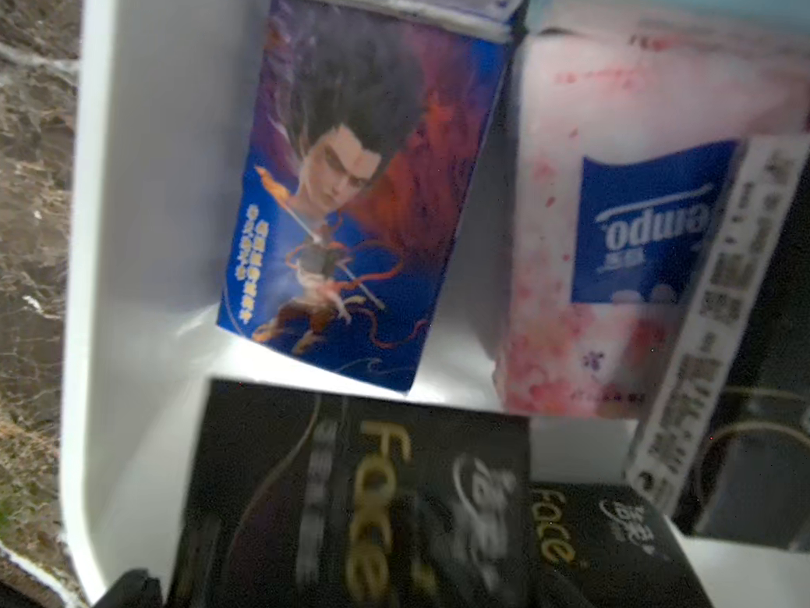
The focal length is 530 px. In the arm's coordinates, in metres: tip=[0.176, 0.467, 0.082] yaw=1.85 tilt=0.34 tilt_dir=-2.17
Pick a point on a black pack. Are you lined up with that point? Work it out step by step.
Black pack: pixel (345, 505)
Spot straight below the gripper: (335, 587)
Offset right in the image: about 0.004 m
Offset up in the image: about 0.022 m
Image right, in the arm's axes = (cos(yaw), sin(yaw)) = (cos(1.85), sin(1.85)) = (-0.276, 0.961)
Image up, in the arm's axes = (-sin(yaw), cos(yaw)) = (-0.961, -0.276)
Move = offset right * image right + offset up * image up = 0.004 * (-0.276, 0.961) + 0.022 * (-0.961, -0.276) = (-0.022, -0.002) m
New position = tip + move = (0.176, 0.467) + (-0.022, -0.002) = (0.154, 0.465) m
Length of the move = sqrt((-0.022)^2 + (-0.002)^2) = 0.022 m
Lined up (within 0.02 m)? 0.022 >= 0.02, so no
